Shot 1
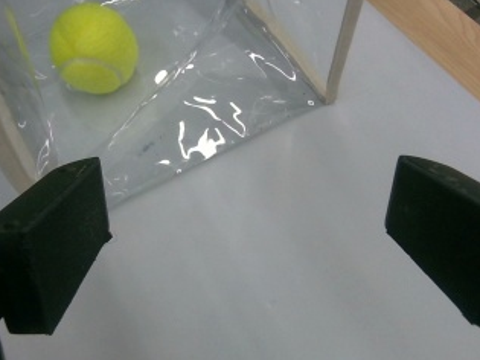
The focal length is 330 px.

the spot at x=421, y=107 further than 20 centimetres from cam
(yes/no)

yes

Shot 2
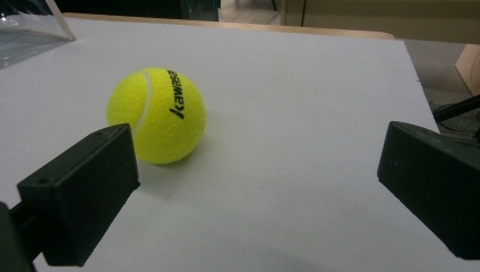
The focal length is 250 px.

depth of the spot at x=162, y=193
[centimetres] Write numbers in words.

seventeen centimetres

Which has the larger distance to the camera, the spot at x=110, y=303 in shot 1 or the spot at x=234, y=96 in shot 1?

the spot at x=234, y=96 in shot 1

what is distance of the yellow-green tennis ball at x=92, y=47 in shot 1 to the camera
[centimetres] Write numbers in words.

twenty-three centimetres

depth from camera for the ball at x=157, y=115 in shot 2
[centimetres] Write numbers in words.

fifteen centimetres

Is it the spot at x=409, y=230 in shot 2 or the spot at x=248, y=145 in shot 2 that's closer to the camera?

the spot at x=409, y=230 in shot 2

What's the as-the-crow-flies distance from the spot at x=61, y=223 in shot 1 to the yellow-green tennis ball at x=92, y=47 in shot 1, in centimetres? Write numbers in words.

twenty centimetres

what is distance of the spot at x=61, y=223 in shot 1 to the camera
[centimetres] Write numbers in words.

seven centimetres

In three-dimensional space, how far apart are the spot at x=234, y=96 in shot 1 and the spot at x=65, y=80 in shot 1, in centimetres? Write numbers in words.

thirteen centimetres

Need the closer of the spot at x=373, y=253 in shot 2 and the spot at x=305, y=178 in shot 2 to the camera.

the spot at x=373, y=253 in shot 2

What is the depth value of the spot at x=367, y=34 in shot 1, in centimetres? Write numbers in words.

thirty-two centimetres

